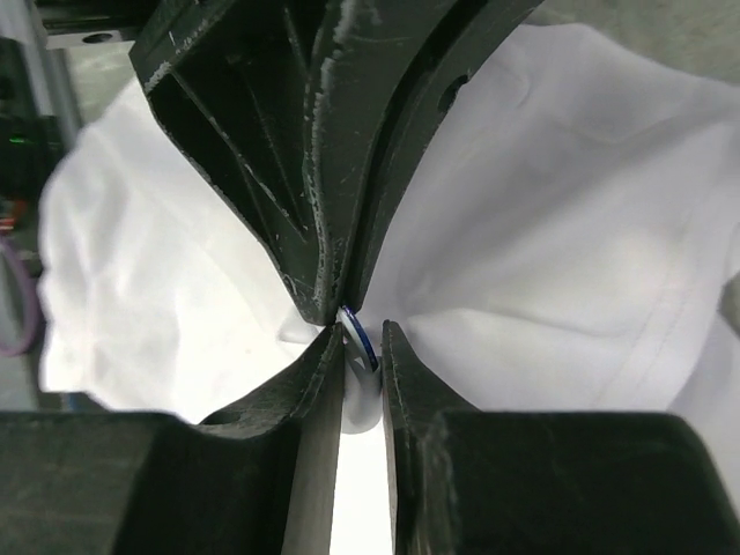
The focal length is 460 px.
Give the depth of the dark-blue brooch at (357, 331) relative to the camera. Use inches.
~5.4 inches
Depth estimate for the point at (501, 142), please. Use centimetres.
~18.3 centimetres
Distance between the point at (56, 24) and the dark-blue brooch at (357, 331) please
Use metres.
~0.100 metres
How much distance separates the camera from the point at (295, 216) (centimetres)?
~11.6 centimetres
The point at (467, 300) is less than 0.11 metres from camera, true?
no
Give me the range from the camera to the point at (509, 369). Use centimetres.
~17.1 centimetres
